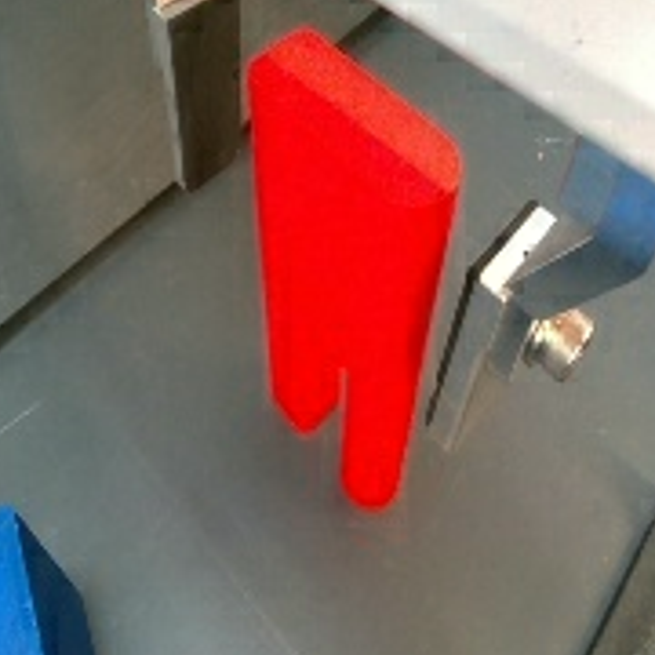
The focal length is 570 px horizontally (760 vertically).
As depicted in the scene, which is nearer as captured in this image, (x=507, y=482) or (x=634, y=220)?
(x=634, y=220)

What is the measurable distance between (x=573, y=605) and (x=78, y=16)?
242 millimetres

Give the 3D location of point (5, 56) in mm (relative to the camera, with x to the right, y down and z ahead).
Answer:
(-123, -78, 213)

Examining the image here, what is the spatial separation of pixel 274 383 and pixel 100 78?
0.124 m

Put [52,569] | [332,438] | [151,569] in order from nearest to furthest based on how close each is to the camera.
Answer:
[52,569] → [151,569] → [332,438]

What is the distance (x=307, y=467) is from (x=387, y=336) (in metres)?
0.074

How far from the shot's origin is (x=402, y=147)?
11.7 centimetres

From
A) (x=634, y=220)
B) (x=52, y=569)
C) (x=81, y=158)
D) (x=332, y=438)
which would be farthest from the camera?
(x=81, y=158)

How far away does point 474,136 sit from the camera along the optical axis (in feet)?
0.920

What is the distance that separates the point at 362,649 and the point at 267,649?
1.12 inches

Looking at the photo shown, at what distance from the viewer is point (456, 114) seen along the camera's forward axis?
0.289 metres

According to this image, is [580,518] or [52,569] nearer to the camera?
[52,569]

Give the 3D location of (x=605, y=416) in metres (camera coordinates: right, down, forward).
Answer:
(0.098, 0.024, 0.208)

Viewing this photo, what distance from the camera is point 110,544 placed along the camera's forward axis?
0.589ft

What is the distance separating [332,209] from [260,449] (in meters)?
0.091

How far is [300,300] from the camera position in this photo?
0.518ft

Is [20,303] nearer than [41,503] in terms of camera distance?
No

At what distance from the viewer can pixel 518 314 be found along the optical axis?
110mm

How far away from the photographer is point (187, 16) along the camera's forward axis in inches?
5.04

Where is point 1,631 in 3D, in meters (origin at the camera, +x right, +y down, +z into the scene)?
(-0.073, 0.051, 0.118)

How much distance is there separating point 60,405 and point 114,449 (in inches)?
1.08

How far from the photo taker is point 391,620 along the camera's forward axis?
6.74 inches

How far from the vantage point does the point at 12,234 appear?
213 millimetres
